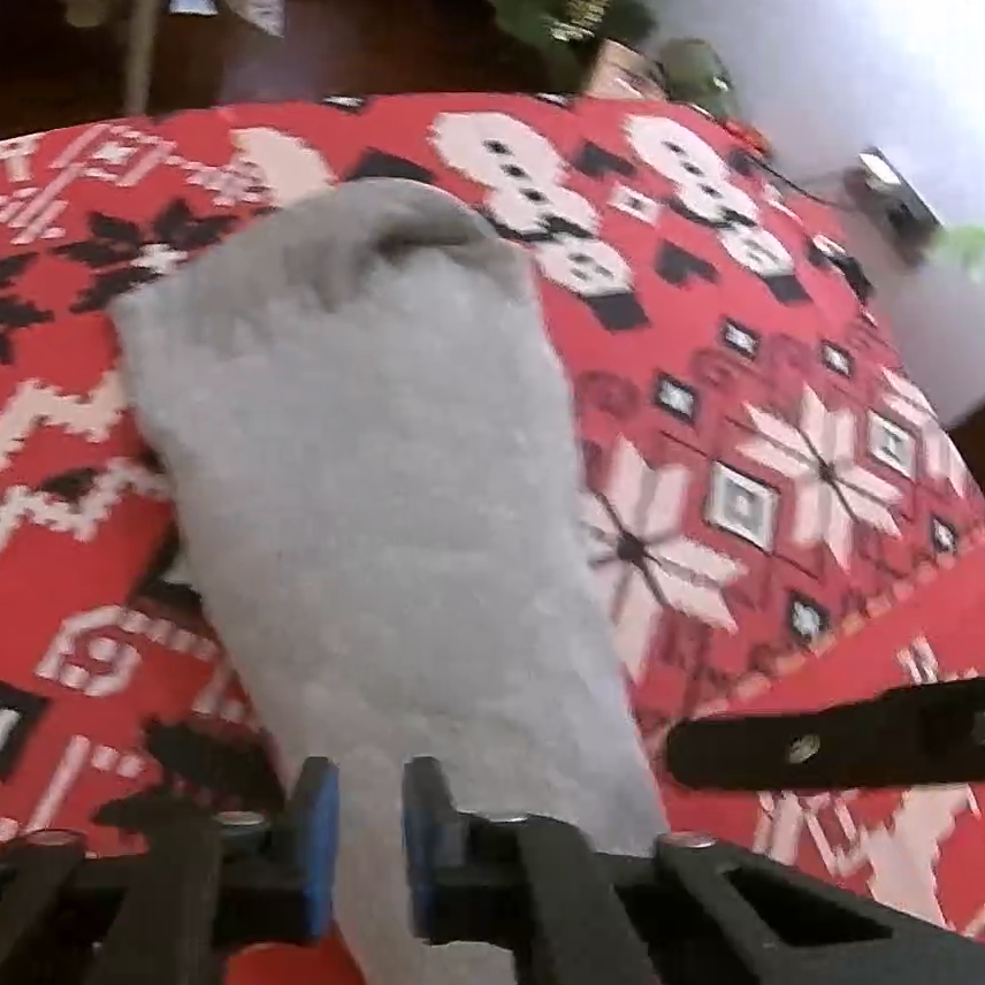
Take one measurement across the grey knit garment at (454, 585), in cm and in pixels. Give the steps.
Actual size ≈ 10.4 cm
Edge pixels: (232, 660), (583, 542)
Size in the image = √((583 − 232)² + (660 − 542)²) = 370 px
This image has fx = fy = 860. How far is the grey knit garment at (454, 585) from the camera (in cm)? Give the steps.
Distance from the camera = focal length × actual size / size in the image = 860 × 10.4 / 370 = 24.2 cm
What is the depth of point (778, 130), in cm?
106.6
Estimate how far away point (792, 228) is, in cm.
42.8
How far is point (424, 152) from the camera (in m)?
0.359
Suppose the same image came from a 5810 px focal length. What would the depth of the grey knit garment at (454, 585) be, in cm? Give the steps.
Distance from the camera = focal length × actual size / size in the image = 5810 × 10.4 / 370 = 163.3 cm
